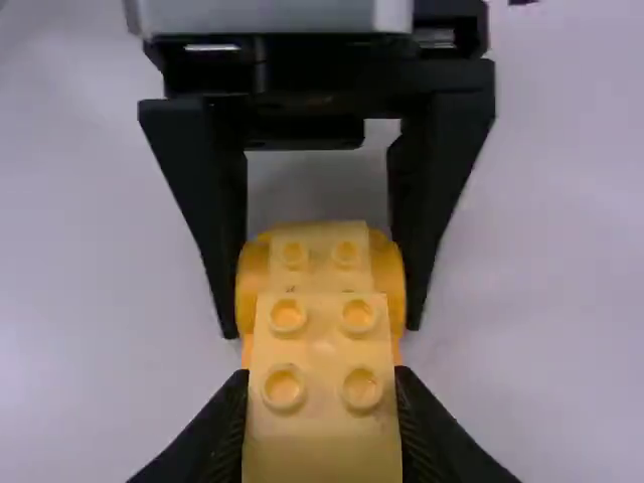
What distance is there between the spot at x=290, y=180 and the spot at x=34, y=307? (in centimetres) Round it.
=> roughly 12 centimetres
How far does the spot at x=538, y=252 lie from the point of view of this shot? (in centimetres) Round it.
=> 17 centimetres or so.
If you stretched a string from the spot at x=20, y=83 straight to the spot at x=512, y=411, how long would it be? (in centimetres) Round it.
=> Around 31 centimetres, point to point.
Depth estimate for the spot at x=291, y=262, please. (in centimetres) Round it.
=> About 12 centimetres.
